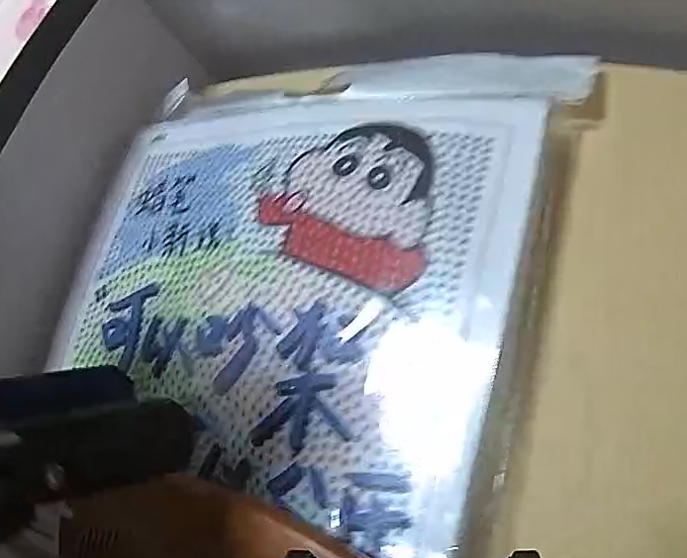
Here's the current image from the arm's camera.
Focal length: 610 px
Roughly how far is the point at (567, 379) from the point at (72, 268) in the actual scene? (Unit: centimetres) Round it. About 19 cm.
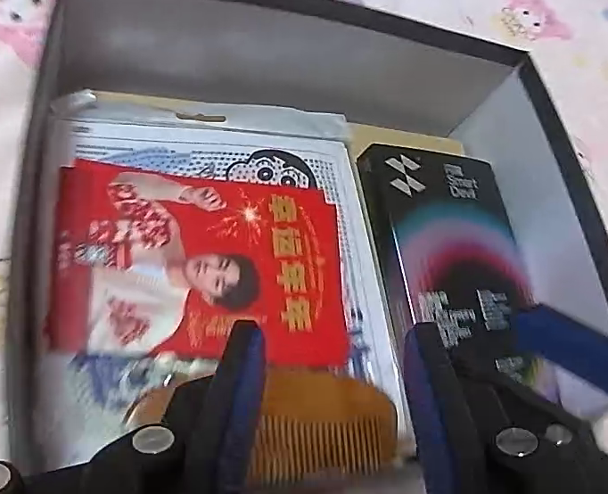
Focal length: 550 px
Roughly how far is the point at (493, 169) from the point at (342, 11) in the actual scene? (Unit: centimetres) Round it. About 16 cm.
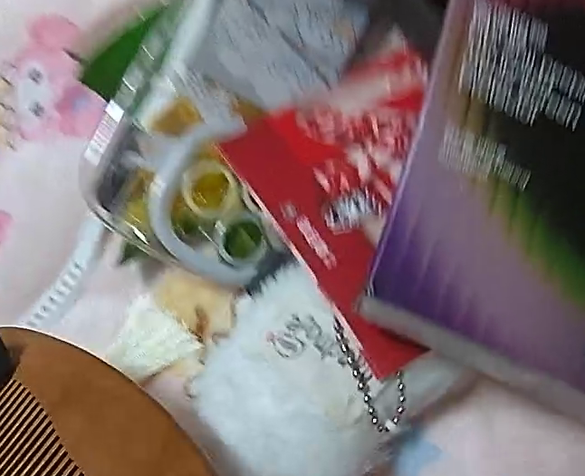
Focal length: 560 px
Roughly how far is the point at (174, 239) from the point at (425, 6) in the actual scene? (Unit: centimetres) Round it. About 12 cm.
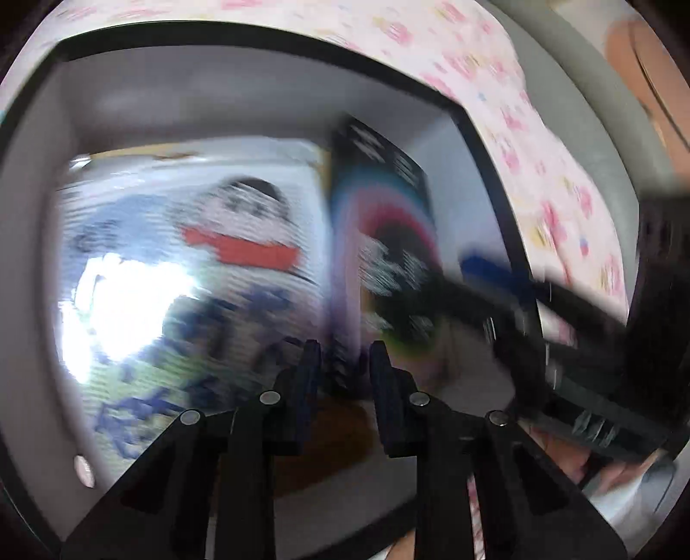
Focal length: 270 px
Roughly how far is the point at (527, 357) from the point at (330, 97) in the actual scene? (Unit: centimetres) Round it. About 18 cm.
